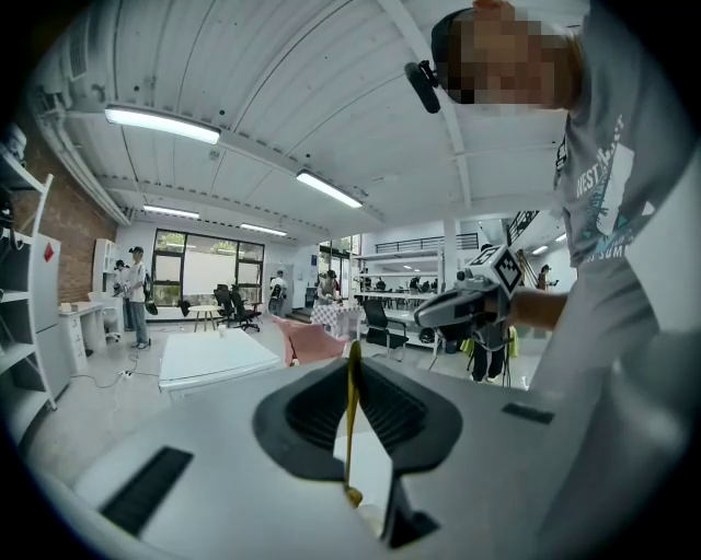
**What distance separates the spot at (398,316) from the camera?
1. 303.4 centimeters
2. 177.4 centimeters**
1

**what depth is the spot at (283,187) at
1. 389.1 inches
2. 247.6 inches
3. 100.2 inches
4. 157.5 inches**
3

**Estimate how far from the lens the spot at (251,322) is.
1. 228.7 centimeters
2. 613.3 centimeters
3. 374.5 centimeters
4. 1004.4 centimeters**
3

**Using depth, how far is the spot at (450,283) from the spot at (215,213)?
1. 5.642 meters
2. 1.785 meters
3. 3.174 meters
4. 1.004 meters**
1

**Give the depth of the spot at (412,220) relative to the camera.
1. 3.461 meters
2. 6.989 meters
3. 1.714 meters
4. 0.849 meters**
1

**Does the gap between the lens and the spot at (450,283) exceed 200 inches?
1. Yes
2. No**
2

